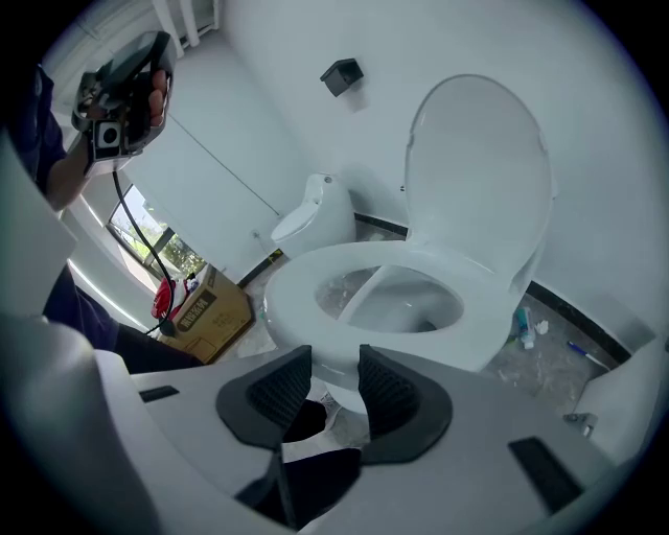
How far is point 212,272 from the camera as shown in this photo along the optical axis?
3.686 feet

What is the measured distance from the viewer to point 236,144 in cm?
109.1

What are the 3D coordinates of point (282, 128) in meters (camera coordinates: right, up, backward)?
(-0.500, 1.342, -1.178)

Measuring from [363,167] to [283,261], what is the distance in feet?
3.95

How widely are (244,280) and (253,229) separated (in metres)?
0.60

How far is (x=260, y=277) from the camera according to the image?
165.9cm

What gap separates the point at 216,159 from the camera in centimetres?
107.6

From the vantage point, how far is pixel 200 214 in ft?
4.01

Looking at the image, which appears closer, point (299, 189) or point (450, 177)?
point (450, 177)

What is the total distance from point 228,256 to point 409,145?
180.9 centimetres

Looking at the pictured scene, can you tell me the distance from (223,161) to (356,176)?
48.53 inches

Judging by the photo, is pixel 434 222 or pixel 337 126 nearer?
pixel 434 222

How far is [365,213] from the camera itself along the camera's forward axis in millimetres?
1355

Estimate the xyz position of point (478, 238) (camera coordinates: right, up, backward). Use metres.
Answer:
(0.347, 0.070, -0.301)

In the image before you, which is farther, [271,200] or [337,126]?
[271,200]

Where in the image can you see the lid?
(476,168)

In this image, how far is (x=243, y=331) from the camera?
1.15 metres

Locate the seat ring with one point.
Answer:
(315, 298)

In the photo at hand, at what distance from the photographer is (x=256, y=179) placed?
1326 millimetres
